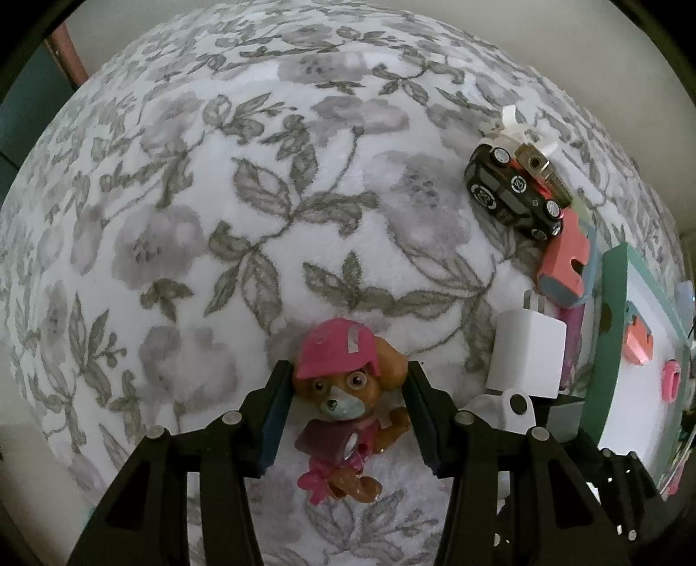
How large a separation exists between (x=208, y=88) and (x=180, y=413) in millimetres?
252

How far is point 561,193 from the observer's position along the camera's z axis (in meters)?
0.132

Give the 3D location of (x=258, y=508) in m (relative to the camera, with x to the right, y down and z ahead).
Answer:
(-0.048, 0.113, 0.106)

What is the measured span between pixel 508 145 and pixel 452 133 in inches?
1.68

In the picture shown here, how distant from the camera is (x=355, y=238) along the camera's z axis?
0.137 m

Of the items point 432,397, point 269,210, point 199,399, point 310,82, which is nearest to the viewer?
point 432,397

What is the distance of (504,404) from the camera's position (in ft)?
0.291

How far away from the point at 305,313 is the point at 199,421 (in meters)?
0.082

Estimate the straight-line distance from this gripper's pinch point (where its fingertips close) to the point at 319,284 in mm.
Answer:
44

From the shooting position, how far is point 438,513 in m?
0.110

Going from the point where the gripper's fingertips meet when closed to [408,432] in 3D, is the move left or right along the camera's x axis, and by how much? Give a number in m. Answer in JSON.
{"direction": "right", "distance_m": 0.031}

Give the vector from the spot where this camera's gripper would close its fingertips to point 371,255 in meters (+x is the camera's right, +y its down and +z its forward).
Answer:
(0.013, -0.057, 0.006)

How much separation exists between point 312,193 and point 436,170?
0.080 m

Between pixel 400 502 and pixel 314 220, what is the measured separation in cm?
16.1

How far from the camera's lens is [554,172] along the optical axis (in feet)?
0.368

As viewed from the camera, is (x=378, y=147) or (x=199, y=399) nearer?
(x=199, y=399)

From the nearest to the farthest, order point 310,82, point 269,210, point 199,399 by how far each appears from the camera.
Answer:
point 199,399, point 269,210, point 310,82

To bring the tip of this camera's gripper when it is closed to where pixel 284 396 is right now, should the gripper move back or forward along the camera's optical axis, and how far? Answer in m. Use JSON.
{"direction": "back", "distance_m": 0.030}

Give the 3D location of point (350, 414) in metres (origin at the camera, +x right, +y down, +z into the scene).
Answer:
(0.002, 0.046, 0.099)

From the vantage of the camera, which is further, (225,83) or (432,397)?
(225,83)

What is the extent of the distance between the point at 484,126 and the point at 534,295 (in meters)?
0.142

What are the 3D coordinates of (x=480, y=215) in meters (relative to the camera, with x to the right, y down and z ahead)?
(0.084, -0.052, 0.146)

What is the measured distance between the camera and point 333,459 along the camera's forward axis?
3.76 inches

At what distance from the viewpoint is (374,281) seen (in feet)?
0.438

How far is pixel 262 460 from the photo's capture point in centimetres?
6.8

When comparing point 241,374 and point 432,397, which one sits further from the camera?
point 241,374

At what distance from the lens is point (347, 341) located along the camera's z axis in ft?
0.338
